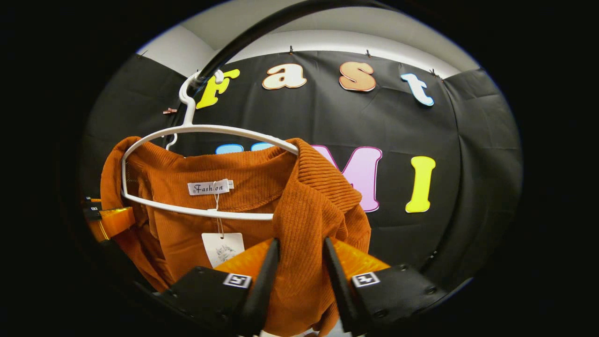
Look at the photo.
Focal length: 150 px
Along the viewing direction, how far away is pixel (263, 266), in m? around 0.082 metres
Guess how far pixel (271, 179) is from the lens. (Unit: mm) around 149 millimetres
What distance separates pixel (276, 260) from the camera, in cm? around 10.3 centimetres
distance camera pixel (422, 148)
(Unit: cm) around 53.8 centimetres
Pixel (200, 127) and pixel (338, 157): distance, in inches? around 21.3 inches
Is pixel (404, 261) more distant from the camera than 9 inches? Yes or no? yes
